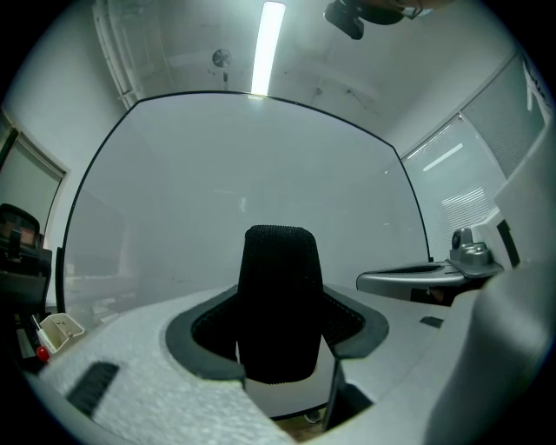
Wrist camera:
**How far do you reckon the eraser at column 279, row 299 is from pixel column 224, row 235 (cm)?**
14.5 centimeters

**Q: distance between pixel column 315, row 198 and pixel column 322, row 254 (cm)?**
11.4 centimeters

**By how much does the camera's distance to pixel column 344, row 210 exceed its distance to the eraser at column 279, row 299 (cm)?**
18.5 centimeters

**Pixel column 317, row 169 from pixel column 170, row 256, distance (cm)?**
34.0 centimeters

